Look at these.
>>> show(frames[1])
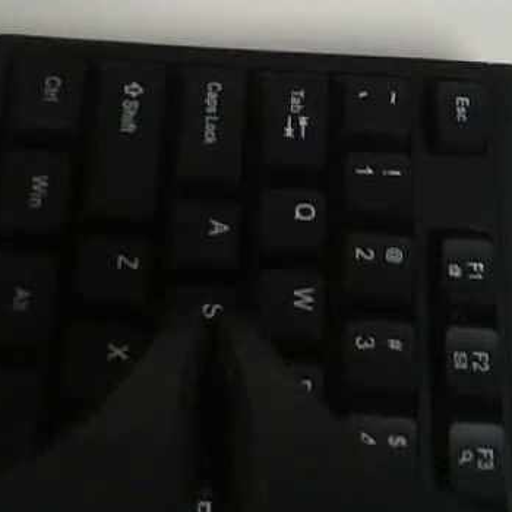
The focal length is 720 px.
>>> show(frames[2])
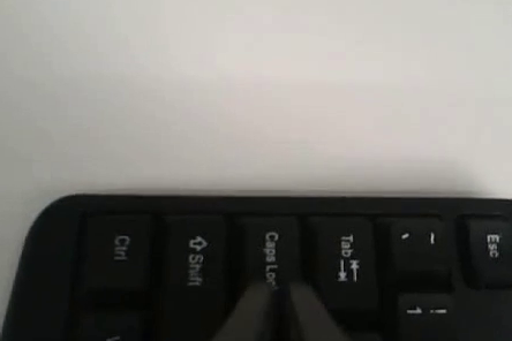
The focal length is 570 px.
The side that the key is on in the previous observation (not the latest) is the left.
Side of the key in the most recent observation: right.
